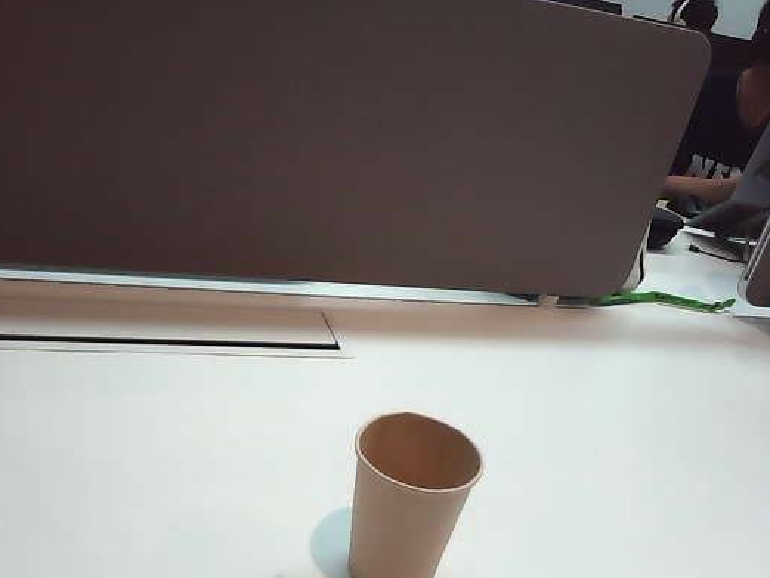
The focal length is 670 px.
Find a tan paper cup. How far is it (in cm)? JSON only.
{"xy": [417, 464], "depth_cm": 41.8}
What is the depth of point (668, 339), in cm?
84.8
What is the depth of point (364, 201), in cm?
73.4
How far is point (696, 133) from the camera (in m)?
1.803
